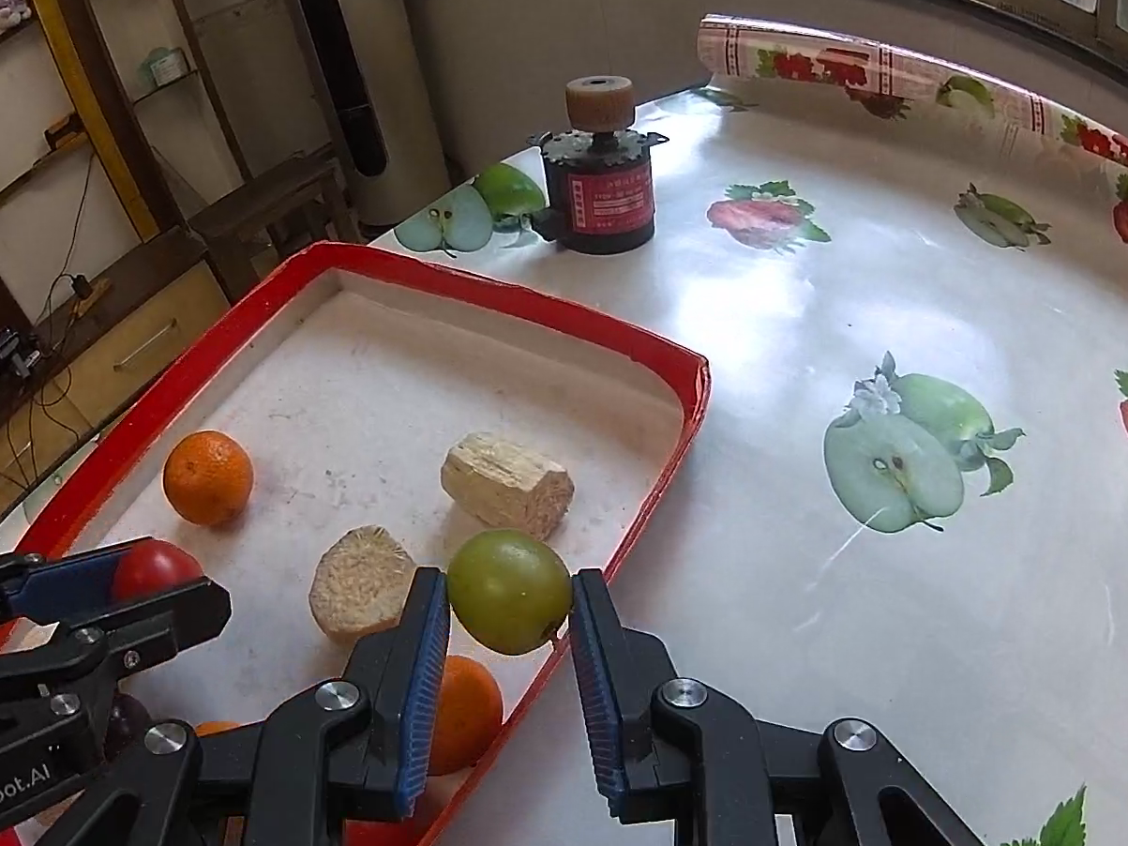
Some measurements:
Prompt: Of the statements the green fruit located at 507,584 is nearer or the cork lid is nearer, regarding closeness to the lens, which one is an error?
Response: The cork lid is nearer.

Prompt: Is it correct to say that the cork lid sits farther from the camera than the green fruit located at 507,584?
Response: Yes.

